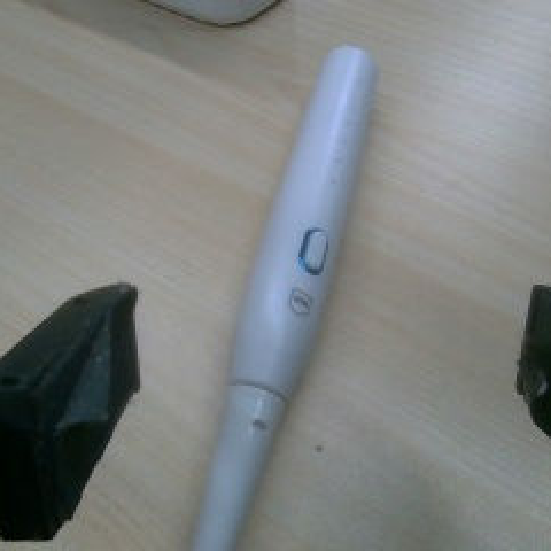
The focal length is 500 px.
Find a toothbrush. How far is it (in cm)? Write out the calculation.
Pixel: (295, 269)
Opposite edges: (248, 292), (322, 311)
Apparent size = sqrt((322 - 248)^2 + (311 - 292)^2) = 76 px
Physical size: about 2.3 cm
Distance = focal length * physical size / apparent size = 500 * 2.3 / 76 = 15.1 cm
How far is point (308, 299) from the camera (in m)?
0.152
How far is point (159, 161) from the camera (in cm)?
20.2
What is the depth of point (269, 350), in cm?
14.3
